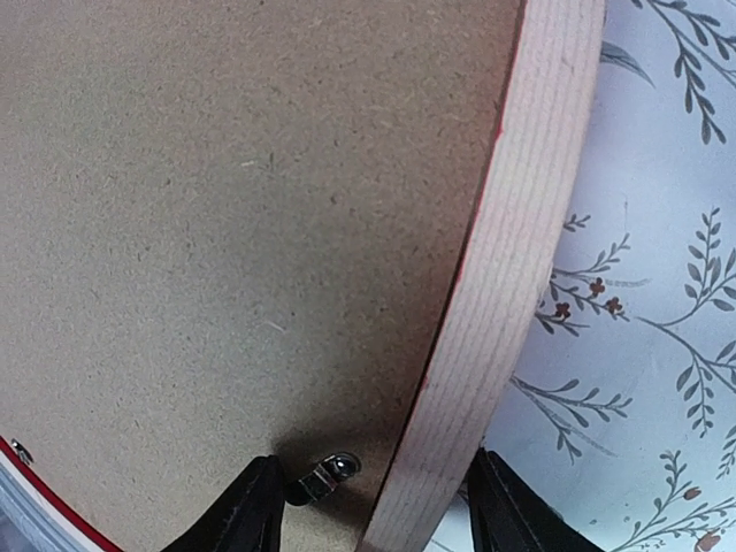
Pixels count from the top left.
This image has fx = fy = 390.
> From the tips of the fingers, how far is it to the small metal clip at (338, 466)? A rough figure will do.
Around 1 centimetre to the small metal clip at (338, 466).
